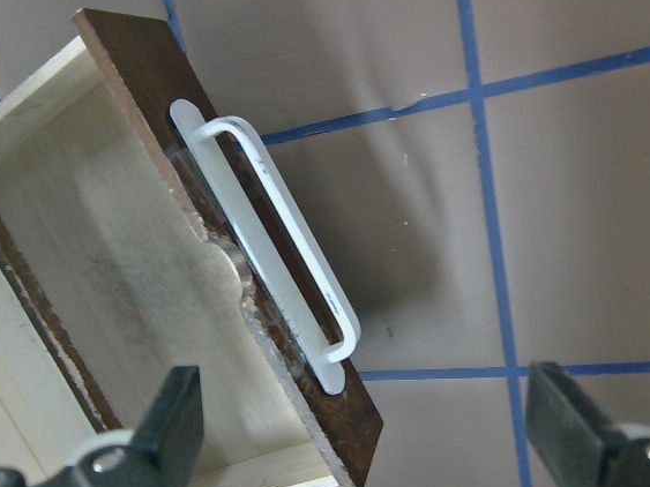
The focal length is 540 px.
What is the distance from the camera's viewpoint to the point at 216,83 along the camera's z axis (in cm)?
46.3

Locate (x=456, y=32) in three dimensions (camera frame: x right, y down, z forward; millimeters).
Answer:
(95, -151, 388)

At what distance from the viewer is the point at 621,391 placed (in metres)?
0.434

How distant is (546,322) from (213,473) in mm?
295

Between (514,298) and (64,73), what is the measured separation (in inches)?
14.24

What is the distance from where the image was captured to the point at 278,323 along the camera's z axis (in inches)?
12.44

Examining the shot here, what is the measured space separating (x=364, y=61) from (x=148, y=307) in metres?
0.250

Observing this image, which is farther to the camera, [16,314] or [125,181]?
[125,181]

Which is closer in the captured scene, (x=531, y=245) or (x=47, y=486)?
(x=47, y=486)

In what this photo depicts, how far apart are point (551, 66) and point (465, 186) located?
10.3 centimetres

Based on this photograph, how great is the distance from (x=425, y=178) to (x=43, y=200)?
0.954 feet

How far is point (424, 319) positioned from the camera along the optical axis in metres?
0.470

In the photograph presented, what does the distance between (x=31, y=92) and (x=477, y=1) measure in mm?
300

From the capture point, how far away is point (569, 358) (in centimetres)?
43.9

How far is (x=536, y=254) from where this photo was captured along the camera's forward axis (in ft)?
1.381

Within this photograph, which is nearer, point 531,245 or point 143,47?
point 143,47

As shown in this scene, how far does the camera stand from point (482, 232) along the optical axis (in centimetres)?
42.9

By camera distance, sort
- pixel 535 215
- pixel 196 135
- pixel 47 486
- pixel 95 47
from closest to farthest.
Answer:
pixel 47 486
pixel 95 47
pixel 196 135
pixel 535 215

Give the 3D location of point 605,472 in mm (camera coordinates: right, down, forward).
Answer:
(55, 45, 107)

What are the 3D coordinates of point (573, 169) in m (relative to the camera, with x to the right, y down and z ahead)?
(0.180, -0.054, 0.392)

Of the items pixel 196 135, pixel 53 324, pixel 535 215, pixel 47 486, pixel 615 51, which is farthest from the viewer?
pixel 535 215

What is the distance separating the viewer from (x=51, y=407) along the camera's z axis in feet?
1.055

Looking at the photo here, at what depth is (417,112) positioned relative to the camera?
0.415m
